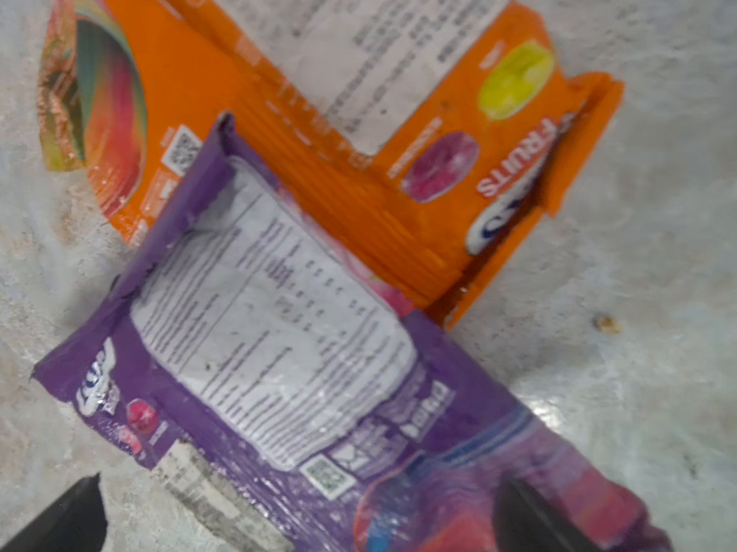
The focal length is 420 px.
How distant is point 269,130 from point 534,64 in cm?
6.2

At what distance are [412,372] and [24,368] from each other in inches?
6.99

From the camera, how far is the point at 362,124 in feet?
0.323

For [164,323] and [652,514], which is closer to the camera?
[164,323]

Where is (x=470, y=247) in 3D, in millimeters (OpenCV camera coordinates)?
(26, -7, 116)

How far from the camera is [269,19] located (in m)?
0.091

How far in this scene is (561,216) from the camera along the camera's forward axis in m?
0.133

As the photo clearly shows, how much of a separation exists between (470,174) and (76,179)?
0.459ft

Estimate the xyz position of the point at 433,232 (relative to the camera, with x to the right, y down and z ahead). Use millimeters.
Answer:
(15, -11, 111)

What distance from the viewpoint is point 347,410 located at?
0.097 m

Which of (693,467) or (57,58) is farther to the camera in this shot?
(693,467)

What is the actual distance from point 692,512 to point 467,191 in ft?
0.417

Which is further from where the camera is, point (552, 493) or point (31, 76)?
point (31, 76)

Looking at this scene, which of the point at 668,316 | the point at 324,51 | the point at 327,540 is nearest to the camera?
the point at 324,51

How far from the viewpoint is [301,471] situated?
0.107 m

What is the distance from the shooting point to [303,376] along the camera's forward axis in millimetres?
95

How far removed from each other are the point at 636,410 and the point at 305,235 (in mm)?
121

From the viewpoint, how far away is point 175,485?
127mm

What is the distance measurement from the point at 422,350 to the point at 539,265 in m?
0.060

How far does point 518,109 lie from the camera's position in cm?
9.9

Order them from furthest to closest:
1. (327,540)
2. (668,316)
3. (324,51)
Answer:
(668,316)
(327,540)
(324,51)

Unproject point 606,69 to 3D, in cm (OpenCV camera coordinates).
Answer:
(6.3, -5.2, 12.3)

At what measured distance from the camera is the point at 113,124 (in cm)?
10.2
